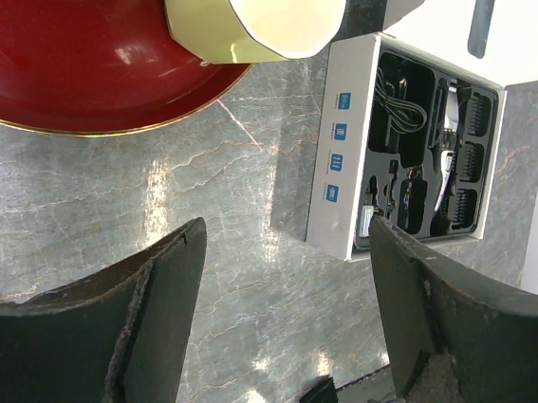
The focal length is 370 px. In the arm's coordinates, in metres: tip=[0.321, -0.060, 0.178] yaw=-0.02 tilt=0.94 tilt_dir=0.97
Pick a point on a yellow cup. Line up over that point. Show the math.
Yellow cup: pixel (244, 5)
Spot straight below the gripper: (157, 177)
Offset right in the image ≈ 0.010 m
Offset up in the image ≈ 0.096 m
Image right, in the arm's axes = (cos(yaw), sin(yaw)) = (cos(-0.02), sin(-0.02)) = (1.000, -0.020)
Image up, in the arm's axes = (-sin(yaw), cos(yaw)) = (0.020, 1.000)
Move = offset right × image right + offset up × image up = 0.010 × (1.000, -0.020) + 0.096 × (0.020, 1.000) = (0.012, 0.096) m
Goal = tip + move = (0.321, -0.060) + (0.012, 0.096) = (0.333, 0.036) m
Length of the move = √(0.012² + 0.096²) = 0.097 m
Lined up before moving (within 0.02 m)? 0.097 ≥ 0.02, so no
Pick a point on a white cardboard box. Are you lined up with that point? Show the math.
White cardboard box: pixel (430, 21)
Spot straight below the gripper: (157, 177)
Offset right in the image ≈ 0.251 m
Offset up in the image ≈ 0.138 m
Image right, in the arm's axes = (cos(yaw), sin(yaw)) = (cos(-0.02), sin(-0.02)) = (1.000, -0.020)
Image up, in the arm's axes = (-sin(yaw), cos(yaw)) = (0.020, 1.000)
Move = offset right × image right + offset up × image up = 0.251 × (1.000, -0.020) + 0.138 × (0.020, 1.000) = (0.254, 0.133) m
Goal = tip + move = (0.321, -0.060) + (0.254, 0.133) = (0.575, 0.073) m
Length of the move = √(0.254² + 0.133²) = 0.287 m
Lined up (within 0.02 m)? 0.287 ≥ 0.02, so no
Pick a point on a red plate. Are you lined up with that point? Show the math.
Red plate: pixel (82, 59)
Spot straight below the gripper: (157, 177)
Offset right in the image ≈ -0.047 m
Offset up in the image ≈ 0.082 m
Image right, in the arm's axes = (cos(yaw), sin(yaw)) = (cos(-0.02), sin(-0.02)) = (1.000, -0.020)
Image up, in the arm's axes = (-sin(yaw), cos(yaw)) = (0.020, 1.000)
Move = offset right × image right + offset up × image up = -0.047 × (1.000, -0.020) + 0.082 × (0.020, 1.000) = (-0.045, 0.083) m
Goal = tip + move = (0.321, -0.060) + (-0.045, 0.083) = (0.276, 0.023) m
Length of the move = √((-0.045)² + 0.083²) = 0.094 m
Lined up (within 0.02 m)? 0.094 ≥ 0.02, so no
